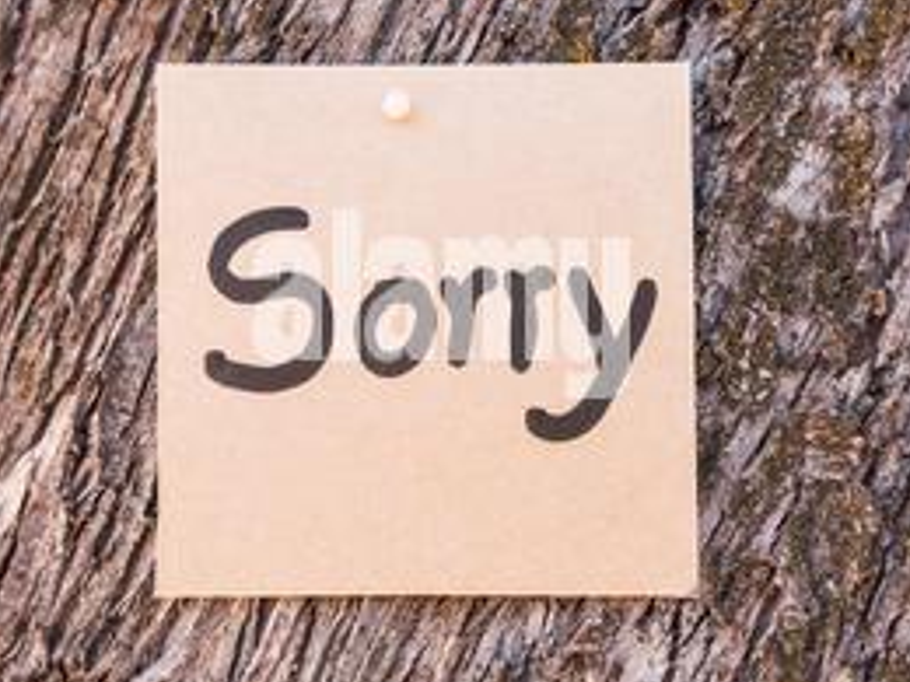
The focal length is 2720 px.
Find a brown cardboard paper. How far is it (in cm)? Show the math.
Location: (460, 400)
Edge pixels: (159, 323), (691, 337)
Apparent size = √((691 - 159)² + (337 - 323)²) = 532 px
True size ≈ 10.0 cm
Depth = focal length × true size / apparent size = 2720 × 10.0 / 532 = 51.1 cm
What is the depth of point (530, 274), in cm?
51.1
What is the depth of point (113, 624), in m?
0.513
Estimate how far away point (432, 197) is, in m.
0.512
